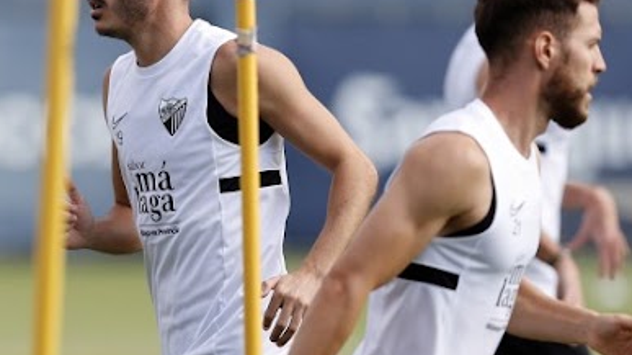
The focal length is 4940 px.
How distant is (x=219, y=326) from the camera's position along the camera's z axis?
45.0ft

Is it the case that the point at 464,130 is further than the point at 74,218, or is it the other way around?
the point at 74,218

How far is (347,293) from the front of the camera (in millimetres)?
11462

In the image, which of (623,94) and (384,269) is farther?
(623,94)

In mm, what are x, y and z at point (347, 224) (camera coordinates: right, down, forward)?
(84, 128, 13400)

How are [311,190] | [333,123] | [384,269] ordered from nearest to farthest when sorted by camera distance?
[384,269] < [333,123] < [311,190]

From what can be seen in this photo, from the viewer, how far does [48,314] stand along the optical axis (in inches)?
381

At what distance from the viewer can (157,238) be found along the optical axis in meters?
13.9

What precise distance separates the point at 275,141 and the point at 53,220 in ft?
13.6

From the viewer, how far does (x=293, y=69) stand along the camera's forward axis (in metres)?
13.6

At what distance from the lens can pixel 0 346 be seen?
3792 centimetres

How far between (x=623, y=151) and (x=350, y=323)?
46526mm

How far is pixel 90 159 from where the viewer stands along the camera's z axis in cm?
5623

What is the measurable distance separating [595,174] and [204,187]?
43.4m

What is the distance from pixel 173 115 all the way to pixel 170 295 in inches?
20.0

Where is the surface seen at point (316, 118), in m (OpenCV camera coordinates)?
(0.00, -0.16, 13.46)

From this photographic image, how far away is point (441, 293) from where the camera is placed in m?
12.1

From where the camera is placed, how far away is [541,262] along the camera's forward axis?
17790 mm

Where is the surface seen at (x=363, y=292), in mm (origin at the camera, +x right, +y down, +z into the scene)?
(110, 265, 11439)

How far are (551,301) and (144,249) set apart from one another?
123 cm

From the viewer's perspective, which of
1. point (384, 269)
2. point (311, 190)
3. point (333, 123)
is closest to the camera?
point (384, 269)

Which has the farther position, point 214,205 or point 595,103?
point 595,103

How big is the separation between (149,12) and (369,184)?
37.3 inches
